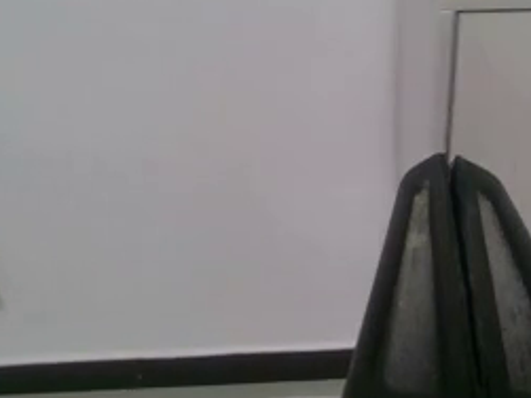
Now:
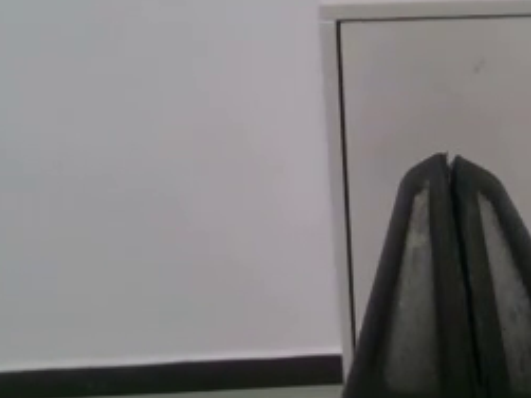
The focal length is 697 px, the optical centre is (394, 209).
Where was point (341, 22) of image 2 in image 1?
[461, 12]
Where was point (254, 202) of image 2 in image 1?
[315, 195]
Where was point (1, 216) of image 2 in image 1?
[64, 209]
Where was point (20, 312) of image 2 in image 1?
[77, 303]
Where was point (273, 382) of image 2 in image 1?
[322, 374]
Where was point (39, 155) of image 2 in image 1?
[106, 148]
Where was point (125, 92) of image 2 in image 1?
[194, 85]
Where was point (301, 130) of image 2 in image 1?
[365, 123]
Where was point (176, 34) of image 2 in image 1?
[248, 28]
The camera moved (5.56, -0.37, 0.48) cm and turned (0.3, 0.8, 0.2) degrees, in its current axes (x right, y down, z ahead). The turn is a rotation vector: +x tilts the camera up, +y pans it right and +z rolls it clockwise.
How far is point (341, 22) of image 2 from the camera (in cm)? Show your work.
Same point in image 1: (461, 12)
Lens distortion: small
Without the rotation = (461, 12) rotated by (-0.3, -0.8, -0.2) degrees = (450, 16)
Disparity in x = 450 - 341 = 109 px
Pixels from centre = 450 - 394 = 56 px
Depth = (focal length × move right - pixels from centre × move ahead) / disparity = (697 × 5.56 - 56 × 0.48) / 109 = (3875.32 - 26.88) / 109 = 3848.44 / 109 = 35.3 cm
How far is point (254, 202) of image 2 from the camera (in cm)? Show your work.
Same point in image 1: (315, 195)
Lens distortion: small
Without the rotation = (315, 195) rotated by (-0.3, -0.8, -0.2) degrees = (305, 199)
Disparity in x = 305 - 254 = 51 px
Pixels from centre = 305 - 394 = -89 px
Depth = (focal length × move right - pixels from centre × move ahead) / disparity = (697 × 5.56 - (-89) × 0.48) / 51 = (3875.32 - (-42.72)) / 51 = 3918.04 / 51 = 76.8 cm
